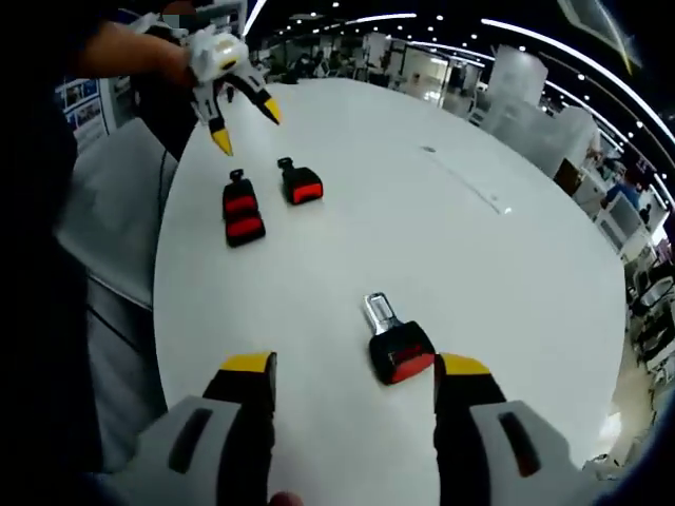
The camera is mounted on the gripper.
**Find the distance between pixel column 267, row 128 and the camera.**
54.2 cm

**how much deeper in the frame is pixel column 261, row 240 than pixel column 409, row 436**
12.9 cm

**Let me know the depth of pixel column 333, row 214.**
31.1 cm

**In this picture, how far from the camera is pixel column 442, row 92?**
380.4 cm

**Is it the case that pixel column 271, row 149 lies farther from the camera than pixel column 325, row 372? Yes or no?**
yes

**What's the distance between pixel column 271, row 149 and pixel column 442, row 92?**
554.3 cm

